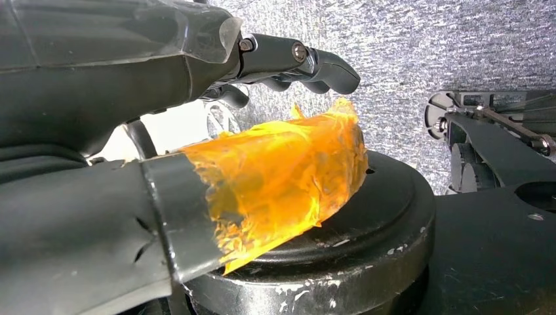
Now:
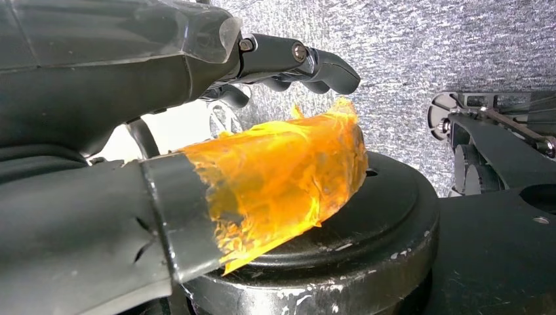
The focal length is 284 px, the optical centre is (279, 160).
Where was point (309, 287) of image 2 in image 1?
[307, 282]
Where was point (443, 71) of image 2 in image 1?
[440, 71]
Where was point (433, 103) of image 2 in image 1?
[429, 102]
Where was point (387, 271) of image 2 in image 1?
[383, 266]
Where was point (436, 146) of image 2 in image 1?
[433, 145]
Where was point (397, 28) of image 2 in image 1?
[393, 28]
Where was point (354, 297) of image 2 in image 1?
[351, 292]
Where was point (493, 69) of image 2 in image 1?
[489, 68]
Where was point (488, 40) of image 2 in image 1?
[484, 39]
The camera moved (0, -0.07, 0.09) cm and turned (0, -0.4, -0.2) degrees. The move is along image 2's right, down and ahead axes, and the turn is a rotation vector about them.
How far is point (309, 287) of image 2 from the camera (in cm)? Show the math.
Same point in image 1: (307, 282)
Lens distortion: small
Corrected for the turn = (307, 282) rotated by (0, 0.4, 0.2) degrees = (309, 282)
Disparity in y = 282 - 287 = -5 px, too small to triangulate
Depth by eye ≈ 7.5 cm
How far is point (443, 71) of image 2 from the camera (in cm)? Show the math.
Same point in image 1: (440, 71)
Lens distortion: small
Corrected for the turn = (440, 71) rotated by (0, 0.4, 0.2) degrees = (443, 71)
Disparity in x = 443 - 443 = 0 px, too small to triangulate
Depth by eye ≈ 49.5 cm
